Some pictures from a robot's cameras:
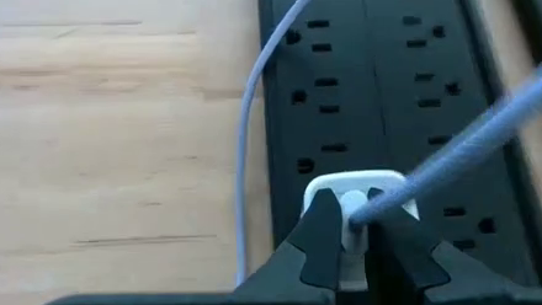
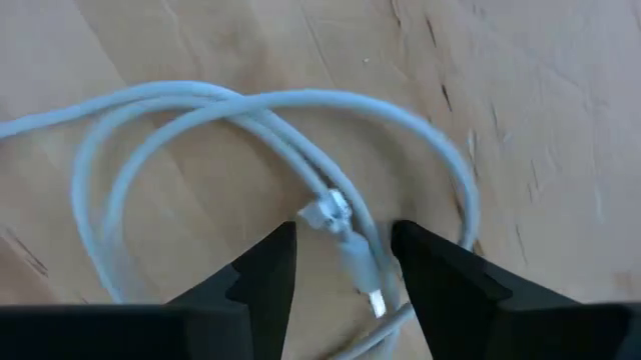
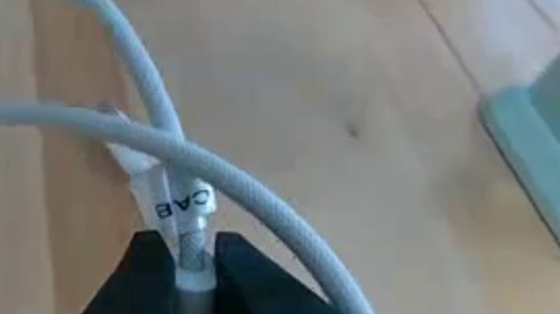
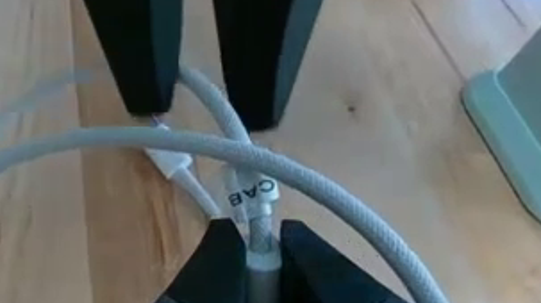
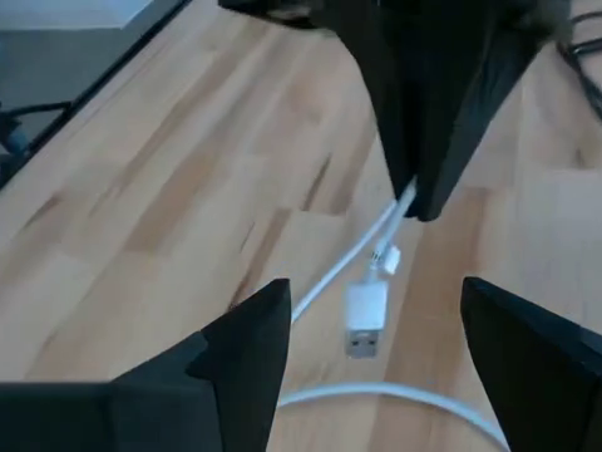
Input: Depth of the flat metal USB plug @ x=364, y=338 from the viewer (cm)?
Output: The camera is 14.5 centimetres from the flat metal USB plug @ x=364, y=338.
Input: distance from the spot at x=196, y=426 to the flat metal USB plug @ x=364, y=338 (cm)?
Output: Somewhere around 10.1 centimetres.
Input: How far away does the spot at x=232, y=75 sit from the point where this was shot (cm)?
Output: Depth: 35.5 centimetres.
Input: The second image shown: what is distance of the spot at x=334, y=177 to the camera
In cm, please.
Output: The camera is 9.6 centimetres from the spot at x=334, y=177.
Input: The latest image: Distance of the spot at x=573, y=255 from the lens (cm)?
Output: Roughly 18.1 centimetres.
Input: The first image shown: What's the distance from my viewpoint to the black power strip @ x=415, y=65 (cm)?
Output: That's 17.2 centimetres.
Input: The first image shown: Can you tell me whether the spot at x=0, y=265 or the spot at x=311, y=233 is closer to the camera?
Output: The spot at x=311, y=233 sits closer.
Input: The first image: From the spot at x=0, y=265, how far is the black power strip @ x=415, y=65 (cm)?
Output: About 19.6 centimetres, straight-line.
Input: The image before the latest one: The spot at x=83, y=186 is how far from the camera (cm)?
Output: It's roughly 17.9 centimetres from the lens.
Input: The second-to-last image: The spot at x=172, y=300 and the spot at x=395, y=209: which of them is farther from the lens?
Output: the spot at x=395, y=209
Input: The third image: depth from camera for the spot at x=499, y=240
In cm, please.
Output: Close to 24.2 centimetres.
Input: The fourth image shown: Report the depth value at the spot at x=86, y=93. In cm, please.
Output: 20.2 centimetres, roughly.
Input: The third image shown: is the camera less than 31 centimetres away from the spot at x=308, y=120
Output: yes
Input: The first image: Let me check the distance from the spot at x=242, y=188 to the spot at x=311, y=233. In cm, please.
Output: Straight line: 10.8 centimetres.
